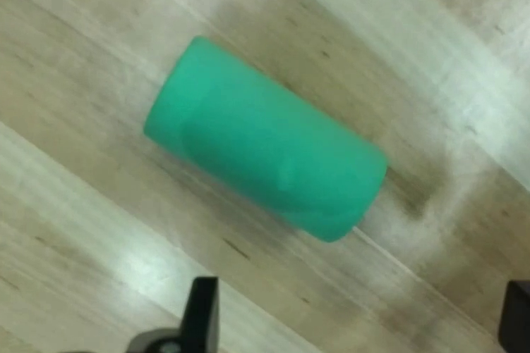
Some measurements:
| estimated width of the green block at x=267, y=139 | 4 cm |
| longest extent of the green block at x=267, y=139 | 7 cm |
